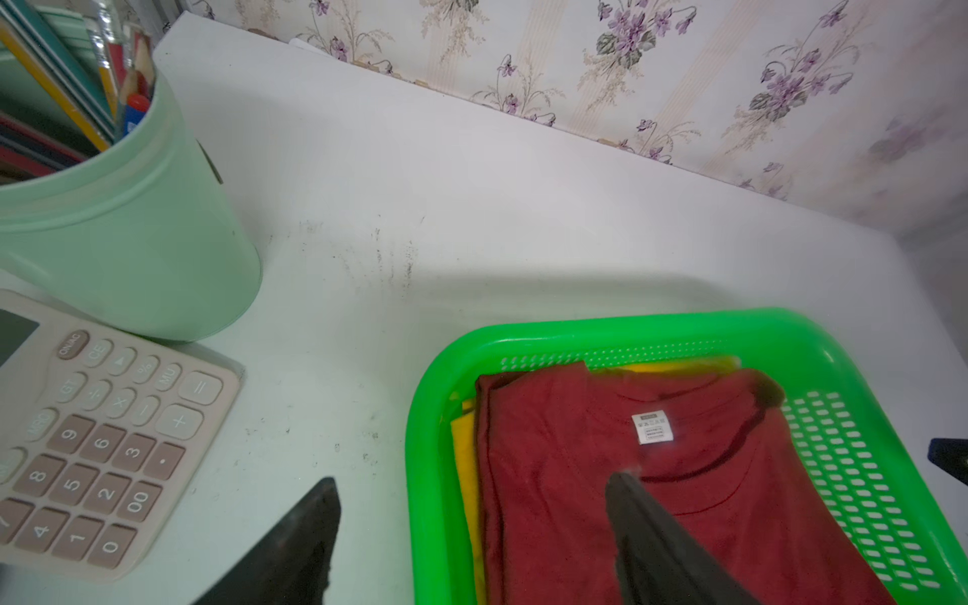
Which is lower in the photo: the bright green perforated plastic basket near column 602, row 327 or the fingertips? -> the fingertips
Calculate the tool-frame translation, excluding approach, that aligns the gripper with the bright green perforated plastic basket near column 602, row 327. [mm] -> right: 92 millimetres / down: 44 millimetres
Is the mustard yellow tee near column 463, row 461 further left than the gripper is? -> yes
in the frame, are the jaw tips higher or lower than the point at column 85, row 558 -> higher
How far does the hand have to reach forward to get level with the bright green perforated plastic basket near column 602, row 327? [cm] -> 15.3 centimetres
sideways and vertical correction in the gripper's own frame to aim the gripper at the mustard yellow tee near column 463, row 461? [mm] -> left: 11 millimetres / down: 117 millimetres
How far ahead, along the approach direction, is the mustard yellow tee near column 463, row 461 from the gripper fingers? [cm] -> 10.3 centimetres
